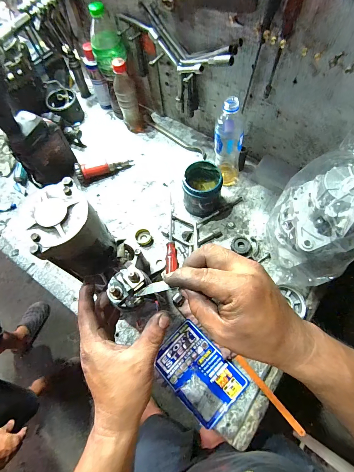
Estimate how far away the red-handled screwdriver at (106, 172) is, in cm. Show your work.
Opposite edges: (74, 168), (133, 164)
Physical size across the view ≈ 15.8 cm
Size in the image = √((133 - 74)² + (168 - 164)²) = 59 px
Focal length ≈ 260 px
Depth = focal length × physical size / size in the image = 260 × 15.8 / 59 = 69.6 cm
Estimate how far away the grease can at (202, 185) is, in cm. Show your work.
Opposite edges: (202, 160), (202, 218)
Physical size across the view ≈ 13.4 cm
Size in the image = 218 - 160 = 58 px
Depth = focal length × physical size / size in the image = 260 × 13.4 / 58 = 60.1 cm
